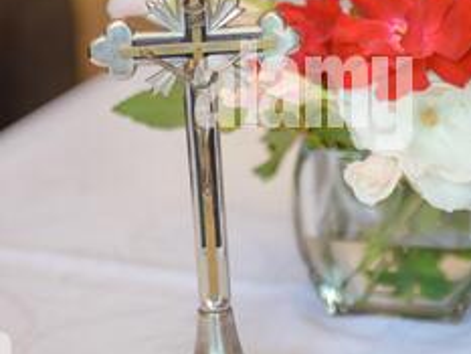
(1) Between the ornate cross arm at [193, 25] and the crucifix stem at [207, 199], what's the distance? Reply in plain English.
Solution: Close to 8.6 centimeters.
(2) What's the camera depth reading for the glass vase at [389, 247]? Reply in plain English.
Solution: 109.4 centimeters from the camera.
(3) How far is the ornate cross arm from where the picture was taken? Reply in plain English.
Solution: 92.2 centimeters.
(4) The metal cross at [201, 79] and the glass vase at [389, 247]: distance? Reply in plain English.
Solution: Best guess: 20.9 centimeters.
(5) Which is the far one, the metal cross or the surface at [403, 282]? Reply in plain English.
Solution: The surface at [403, 282] sits farther back.
